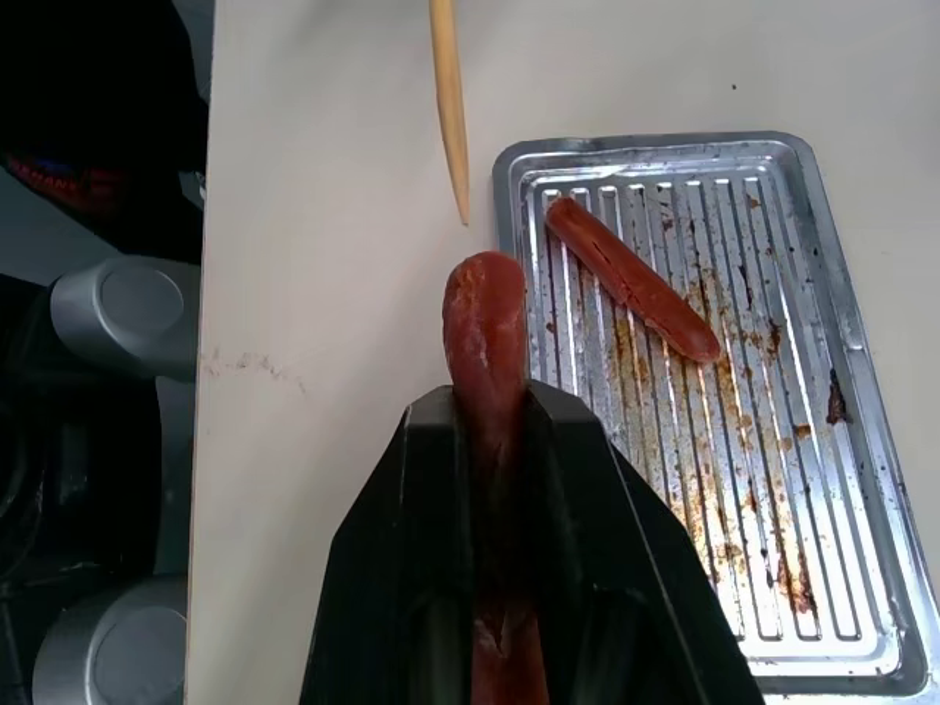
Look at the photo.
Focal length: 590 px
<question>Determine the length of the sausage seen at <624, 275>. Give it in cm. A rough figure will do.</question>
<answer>9 centimeters</answer>
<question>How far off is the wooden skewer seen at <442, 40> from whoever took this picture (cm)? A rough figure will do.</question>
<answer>11 centimeters</answer>
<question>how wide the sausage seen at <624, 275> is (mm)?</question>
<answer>18 millimeters</answer>
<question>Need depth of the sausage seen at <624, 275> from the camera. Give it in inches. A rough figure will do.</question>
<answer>9 inches</answer>
